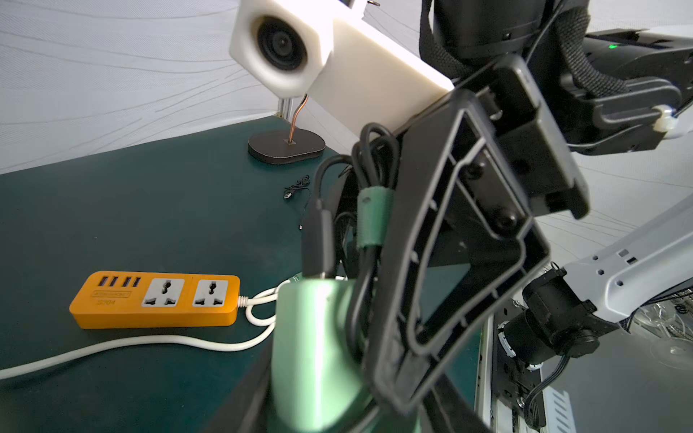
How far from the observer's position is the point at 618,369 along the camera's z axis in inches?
16.75

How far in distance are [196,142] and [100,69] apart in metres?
0.19

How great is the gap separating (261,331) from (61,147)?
42.9 centimetres

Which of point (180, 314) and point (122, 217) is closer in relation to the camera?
point (180, 314)

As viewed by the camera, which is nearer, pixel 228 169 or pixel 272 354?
pixel 272 354

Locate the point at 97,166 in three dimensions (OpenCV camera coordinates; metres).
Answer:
(-0.425, -0.069, 0.420)

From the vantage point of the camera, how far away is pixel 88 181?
39.1 centimetres

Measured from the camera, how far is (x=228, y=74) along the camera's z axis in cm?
59.0

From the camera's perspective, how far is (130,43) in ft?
1.32

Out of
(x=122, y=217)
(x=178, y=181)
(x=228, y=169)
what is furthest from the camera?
(x=228, y=169)

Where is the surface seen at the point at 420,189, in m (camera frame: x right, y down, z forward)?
(0.023, -0.005, 0.072)

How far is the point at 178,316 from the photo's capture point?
0.27m

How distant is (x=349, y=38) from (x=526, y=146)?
71mm

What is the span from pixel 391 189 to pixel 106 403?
12.87 inches

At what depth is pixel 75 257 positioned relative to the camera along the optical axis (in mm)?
305

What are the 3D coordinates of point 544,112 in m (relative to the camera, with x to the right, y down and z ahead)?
(0.069, -0.031, 0.082)

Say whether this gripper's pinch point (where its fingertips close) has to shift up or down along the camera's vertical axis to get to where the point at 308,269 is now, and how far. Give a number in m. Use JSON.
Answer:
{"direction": "up", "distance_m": 0.033}

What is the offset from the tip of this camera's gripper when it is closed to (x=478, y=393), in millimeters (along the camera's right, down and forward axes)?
(188, 187, 238)

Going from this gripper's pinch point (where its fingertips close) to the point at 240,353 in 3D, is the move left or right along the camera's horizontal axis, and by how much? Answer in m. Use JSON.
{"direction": "left", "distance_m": 0.119}

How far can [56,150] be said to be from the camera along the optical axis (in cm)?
38.3

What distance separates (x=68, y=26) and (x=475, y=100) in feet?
1.76

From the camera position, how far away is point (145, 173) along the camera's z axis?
0.44 meters

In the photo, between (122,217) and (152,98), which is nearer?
(122,217)

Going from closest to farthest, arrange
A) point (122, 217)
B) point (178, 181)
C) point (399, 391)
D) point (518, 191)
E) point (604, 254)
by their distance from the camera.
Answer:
point (399, 391)
point (518, 191)
point (604, 254)
point (122, 217)
point (178, 181)

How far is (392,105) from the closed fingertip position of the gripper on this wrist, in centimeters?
9.1

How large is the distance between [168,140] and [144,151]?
59 millimetres

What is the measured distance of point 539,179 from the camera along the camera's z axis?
0.283ft
